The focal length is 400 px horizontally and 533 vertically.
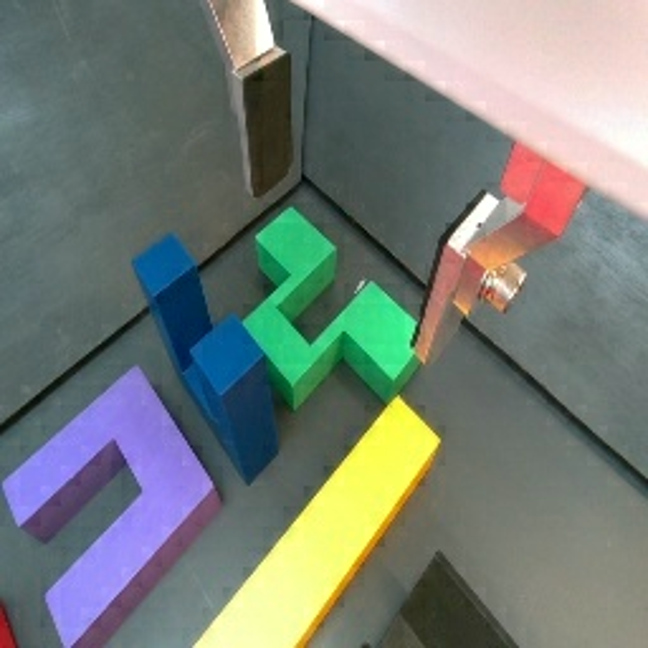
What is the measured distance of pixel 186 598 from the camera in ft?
0.827

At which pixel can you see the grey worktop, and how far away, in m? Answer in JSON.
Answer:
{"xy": [77, 155], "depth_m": 0.315}

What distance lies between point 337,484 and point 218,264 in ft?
0.691

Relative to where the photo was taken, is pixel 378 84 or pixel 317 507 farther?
pixel 378 84

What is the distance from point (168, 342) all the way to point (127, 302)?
9.0cm

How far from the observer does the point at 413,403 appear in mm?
315

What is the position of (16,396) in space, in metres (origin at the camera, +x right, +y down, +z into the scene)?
(-0.232, 0.040, 0.303)

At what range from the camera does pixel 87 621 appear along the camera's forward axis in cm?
22.0

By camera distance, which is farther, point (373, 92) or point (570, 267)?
point (373, 92)

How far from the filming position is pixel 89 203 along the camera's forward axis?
322mm

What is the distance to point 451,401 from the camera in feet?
1.035

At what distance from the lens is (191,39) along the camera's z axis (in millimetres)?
356

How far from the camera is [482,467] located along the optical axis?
29.1cm

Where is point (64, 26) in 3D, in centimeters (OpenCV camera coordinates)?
(-19.6, -17.5, 30.5)

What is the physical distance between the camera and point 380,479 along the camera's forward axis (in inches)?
9.81

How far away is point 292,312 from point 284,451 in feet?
0.302

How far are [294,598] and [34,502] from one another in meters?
0.174
